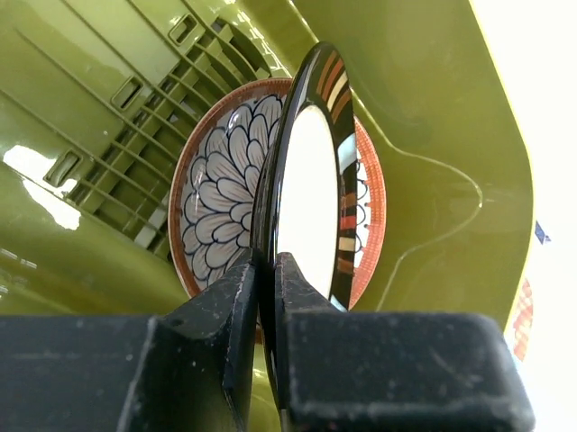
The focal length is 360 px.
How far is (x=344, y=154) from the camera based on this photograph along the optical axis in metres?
0.257

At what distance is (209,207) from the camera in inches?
9.64

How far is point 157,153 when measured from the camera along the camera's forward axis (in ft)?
0.803

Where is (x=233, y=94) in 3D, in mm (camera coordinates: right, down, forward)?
(-32, -83, 234)

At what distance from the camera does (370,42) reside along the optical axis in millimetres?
253

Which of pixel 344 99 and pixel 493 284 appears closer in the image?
pixel 344 99

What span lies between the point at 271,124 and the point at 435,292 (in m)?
0.210

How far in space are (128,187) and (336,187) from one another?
144 millimetres

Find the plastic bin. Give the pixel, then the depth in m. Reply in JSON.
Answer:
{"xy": [434, 134], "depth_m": 0.285}

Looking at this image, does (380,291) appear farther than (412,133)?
Yes

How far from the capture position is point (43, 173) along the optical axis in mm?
200

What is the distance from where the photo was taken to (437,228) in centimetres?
33.5

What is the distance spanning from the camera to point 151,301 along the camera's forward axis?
241mm

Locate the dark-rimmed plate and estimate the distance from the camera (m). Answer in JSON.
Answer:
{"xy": [311, 197], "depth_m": 0.218}

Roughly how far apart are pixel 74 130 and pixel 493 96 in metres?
0.272

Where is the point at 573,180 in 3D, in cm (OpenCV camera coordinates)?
(53.2, -7.1, 63.7)

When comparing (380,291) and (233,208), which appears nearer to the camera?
(233,208)

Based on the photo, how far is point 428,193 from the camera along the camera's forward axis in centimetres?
32.9

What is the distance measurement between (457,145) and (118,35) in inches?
10.11
